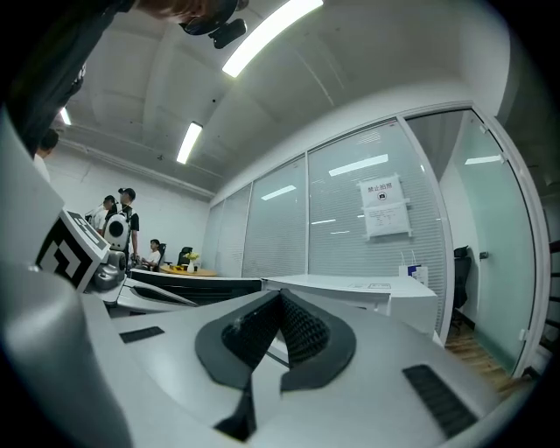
depth from camera for the spot at pixel (308,260)
Report lengths in metres.
Answer:
about 1.13m
Out of the spot at pixel (295,129) and the spot at pixel (216,213), which is closer in?
Answer:
the spot at pixel (295,129)
what's the real distance the spot at pixel (268,161) to the spot at pixel (248,221)
Report lengths in metres.
Answer:
about 1.00m
What's the straight distance from the spot at pixel (308,260) over to the spot at pixel (295,129) in metres?
Answer:
about 1.87m
Tell me if the spot at pixel (248,221) is nearer to the camera than 3m.
Answer:
yes
Give me the depth of the spot at pixel (180,157). Report lengths in metres.
Answer:
about 1.99m
Along the viewing direction, how far away is the spot at pixel (204,229) in metres?
Answer:
about 3.24m
